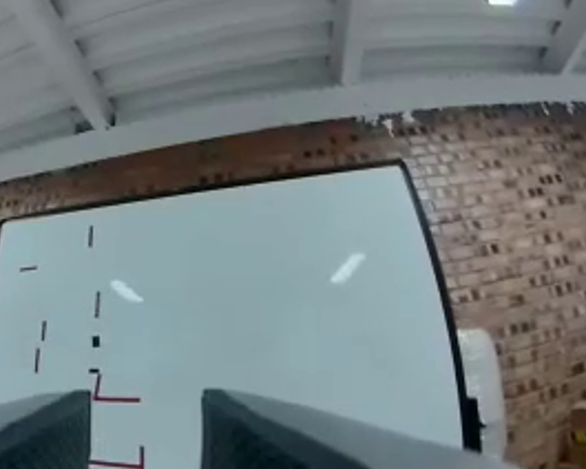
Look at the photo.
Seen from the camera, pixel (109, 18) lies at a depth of 136.7 cm.
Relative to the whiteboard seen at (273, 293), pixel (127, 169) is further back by 92.4 cm.
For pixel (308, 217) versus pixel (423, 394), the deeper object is pixel (308, 217).
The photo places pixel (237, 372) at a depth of 68.1 cm.
